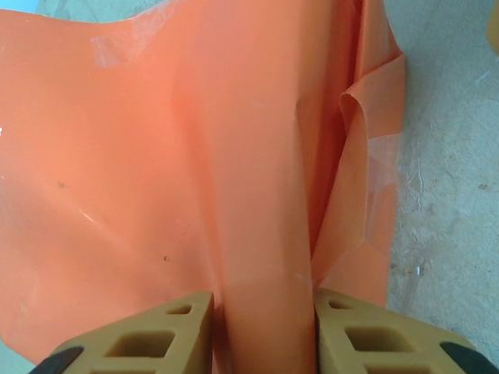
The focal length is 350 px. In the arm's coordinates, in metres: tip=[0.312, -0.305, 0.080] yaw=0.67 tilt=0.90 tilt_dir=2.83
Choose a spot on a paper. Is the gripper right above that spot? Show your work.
Paper: pixel (152, 143)
Where the gripper would land: (258, 303)
Offset right in the image ≈ -0.033 m
Offset up in the image ≈ 0.049 m
Image right, in the arm's axes = (cos(yaw), sin(yaw)) = (cos(0.67), sin(0.67)) = (0.784, 0.621)
Image up, in the arm's axes = (-sin(yaw), cos(yaw)) = (-0.621, 0.784)
Move = offset right * image right + offset up * image up = -0.033 * (0.784, 0.621) + 0.049 * (-0.621, 0.784) = (-0.056, 0.018) m
New position = tip + move = (0.312, -0.305) + (-0.056, 0.018) = (0.256, -0.287) m
Length of the move = sqrt((-0.056)^2 + 0.018^2) = 0.059 m
Lined up (within 0.02 m)? 0.059 >= 0.02, so no
